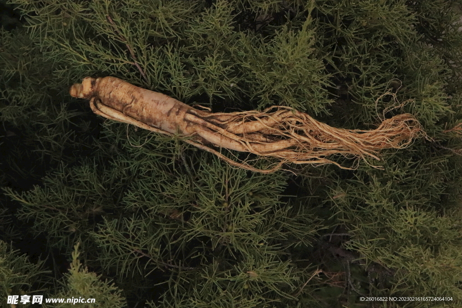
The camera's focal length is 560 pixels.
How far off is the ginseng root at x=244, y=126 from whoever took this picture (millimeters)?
427 mm from the camera.
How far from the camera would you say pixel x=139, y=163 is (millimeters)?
449 mm from the camera.
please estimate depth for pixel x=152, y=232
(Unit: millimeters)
Roughly 436 mm from the viewpoint.
